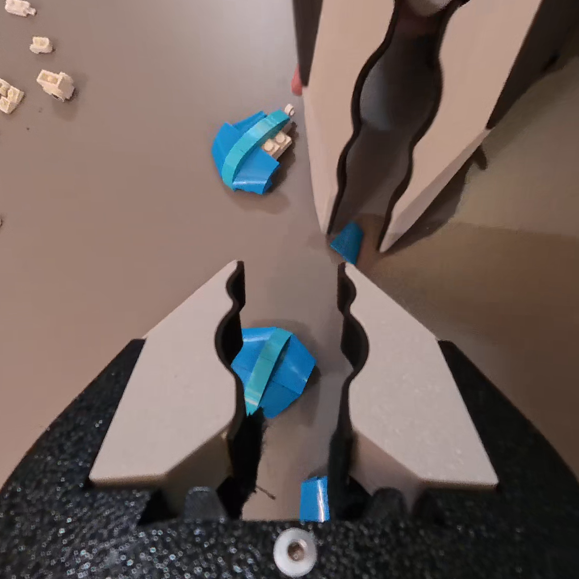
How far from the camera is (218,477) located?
71mm

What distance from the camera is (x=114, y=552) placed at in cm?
4.8

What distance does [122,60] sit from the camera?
0.752 ft

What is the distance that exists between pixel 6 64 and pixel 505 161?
311mm

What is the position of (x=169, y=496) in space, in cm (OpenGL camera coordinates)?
(-2.1, -3.7, -6.2)

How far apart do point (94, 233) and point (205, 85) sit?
10.7cm

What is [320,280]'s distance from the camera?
182 mm

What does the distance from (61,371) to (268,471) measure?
124 millimetres

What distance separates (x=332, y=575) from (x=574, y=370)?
16.2 centimetres

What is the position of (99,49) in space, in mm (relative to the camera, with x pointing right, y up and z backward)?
(-119, 150, -234)

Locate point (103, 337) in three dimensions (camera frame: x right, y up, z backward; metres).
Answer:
(-0.100, -0.027, -0.194)

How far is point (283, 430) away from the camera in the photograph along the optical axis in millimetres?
170

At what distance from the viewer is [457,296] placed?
17.0 cm

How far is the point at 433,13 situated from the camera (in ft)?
0.491

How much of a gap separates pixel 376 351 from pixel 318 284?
0.309 feet

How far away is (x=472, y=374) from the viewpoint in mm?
83

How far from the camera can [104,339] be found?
0.637 ft

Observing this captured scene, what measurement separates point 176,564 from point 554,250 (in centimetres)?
19.1
